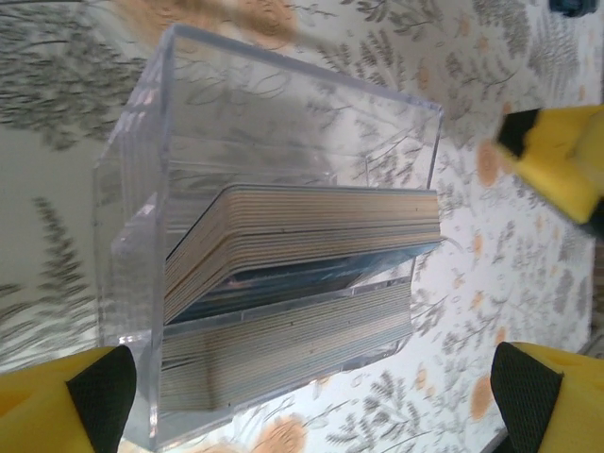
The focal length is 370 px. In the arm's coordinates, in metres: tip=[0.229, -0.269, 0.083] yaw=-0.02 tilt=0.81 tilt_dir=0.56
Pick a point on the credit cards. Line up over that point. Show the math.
Credit cards: pixel (302, 236)
Going straight down, the gripper lands at: (278, 346)
Offset right in the image ≈ -0.002 m
Offset up in the image ≈ 0.032 m
Image right, in the arm's axes = (cos(yaw), sin(yaw)) = (cos(-0.02), sin(-0.02)) = (1.000, -0.020)
Image up, in the arm's axes = (-sin(yaw), cos(yaw)) = (0.020, 1.000)
Move = offset right × image right + offset up × image up = -0.002 × (1.000, -0.020) + 0.032 × (0.020, 1.000) = (-0.001, 0.032) m
New position = tip + move = (0.229, -0.269) + (-0.001, 0.032) = (0.228, -0.237) m
Length of the move = √((-0.001)² + 0.032²) = 0.032 m
Lined up already (within 0.02 m)? 0.032 ≥ 0.02, so no
